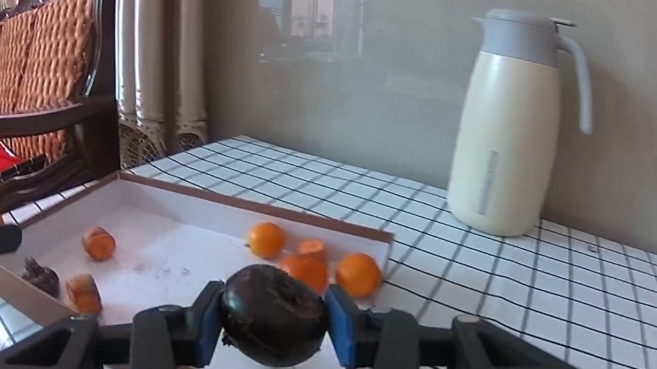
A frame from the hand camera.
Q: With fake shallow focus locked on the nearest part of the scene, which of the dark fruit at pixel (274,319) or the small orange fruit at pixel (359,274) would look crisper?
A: the dark fruit
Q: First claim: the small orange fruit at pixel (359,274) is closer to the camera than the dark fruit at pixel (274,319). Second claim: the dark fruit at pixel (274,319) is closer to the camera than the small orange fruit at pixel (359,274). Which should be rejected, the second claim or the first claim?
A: the first claim
